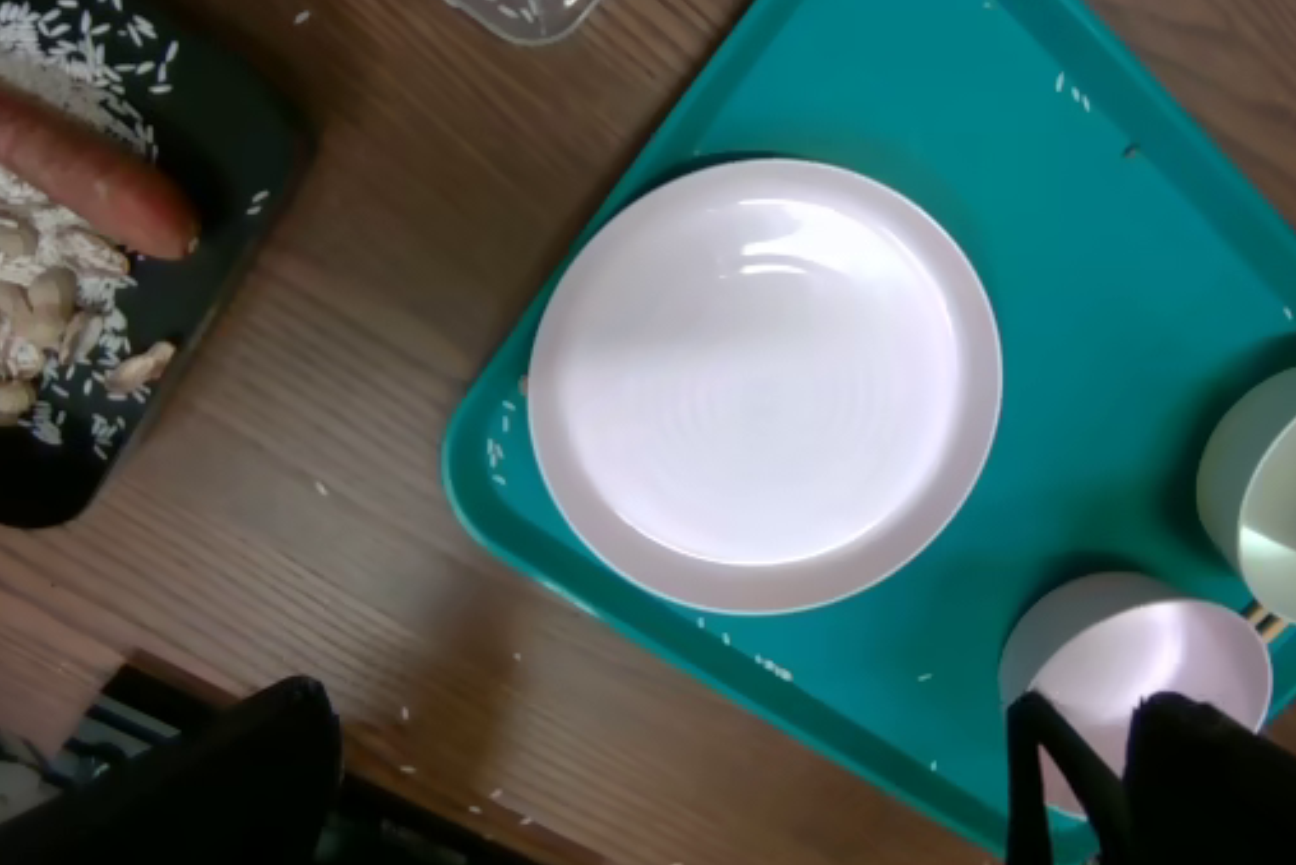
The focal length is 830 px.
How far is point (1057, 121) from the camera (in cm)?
32.0
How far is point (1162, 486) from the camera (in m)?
0.382
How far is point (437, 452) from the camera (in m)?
0.337
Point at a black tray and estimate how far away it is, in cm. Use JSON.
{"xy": [220, 251], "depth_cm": 29.5}
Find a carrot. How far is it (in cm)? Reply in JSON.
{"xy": [70, 159], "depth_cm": 25.8}
